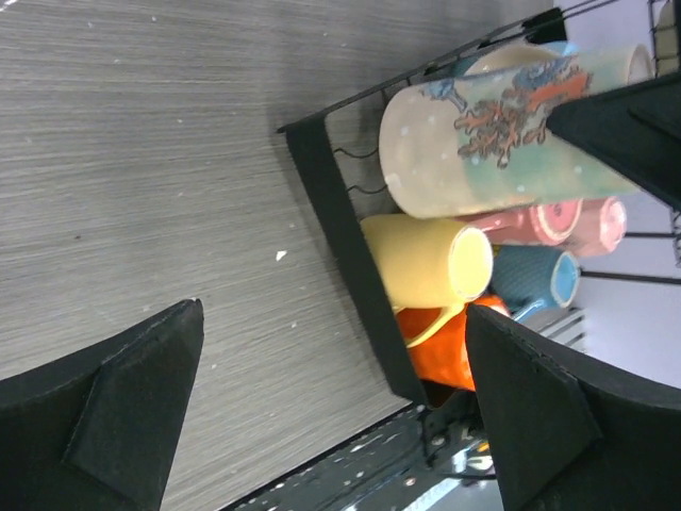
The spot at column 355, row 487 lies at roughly 45 cm from the camera.
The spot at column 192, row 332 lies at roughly 14 cm from the camera.
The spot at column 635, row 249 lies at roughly 69 cm from the camera.
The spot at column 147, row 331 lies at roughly 11 cm from the camera.
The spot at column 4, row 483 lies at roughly 6 cm from the camera.
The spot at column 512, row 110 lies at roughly 24 cm from the camera.
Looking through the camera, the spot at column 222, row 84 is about 35 cm away.
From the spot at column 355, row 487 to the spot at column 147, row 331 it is 41 cm.
